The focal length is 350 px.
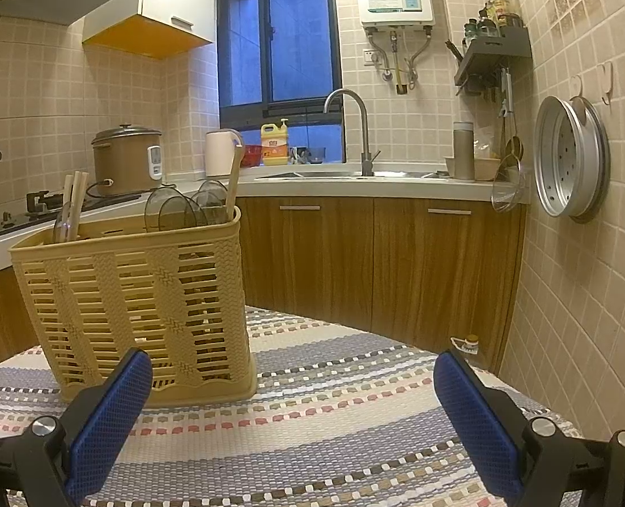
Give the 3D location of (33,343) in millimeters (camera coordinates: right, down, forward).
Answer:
(-550, 177, 509)

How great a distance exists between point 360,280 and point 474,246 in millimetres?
409

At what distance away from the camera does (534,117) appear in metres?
0.835

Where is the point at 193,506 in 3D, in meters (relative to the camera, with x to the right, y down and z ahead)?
(-0.071, 0.154, 0.163)

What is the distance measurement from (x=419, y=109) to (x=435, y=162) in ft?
0.869

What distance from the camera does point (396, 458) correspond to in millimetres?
202

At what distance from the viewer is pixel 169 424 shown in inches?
9.08

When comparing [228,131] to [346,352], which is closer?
[346,352]

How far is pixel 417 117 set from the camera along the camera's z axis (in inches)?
59.62

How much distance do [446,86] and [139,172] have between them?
4.499ft

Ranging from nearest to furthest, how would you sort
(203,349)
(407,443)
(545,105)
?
(407,443)
(203,349)
(545,105)

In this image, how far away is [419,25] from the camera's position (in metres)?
1.303

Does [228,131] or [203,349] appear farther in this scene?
[228,131]

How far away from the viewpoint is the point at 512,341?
3.386 feet

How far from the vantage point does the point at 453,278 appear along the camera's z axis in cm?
110.8

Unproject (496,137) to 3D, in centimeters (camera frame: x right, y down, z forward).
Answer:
(68.2, -42.9, 111.5)

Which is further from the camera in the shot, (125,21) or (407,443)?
(125,21)

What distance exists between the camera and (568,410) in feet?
1.762

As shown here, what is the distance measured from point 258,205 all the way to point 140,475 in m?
1.101

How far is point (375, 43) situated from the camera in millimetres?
1433

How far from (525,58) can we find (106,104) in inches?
63.36

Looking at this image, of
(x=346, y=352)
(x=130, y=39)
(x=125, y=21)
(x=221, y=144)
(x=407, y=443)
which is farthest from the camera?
(x=221, y=144)

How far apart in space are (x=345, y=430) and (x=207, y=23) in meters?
1.722
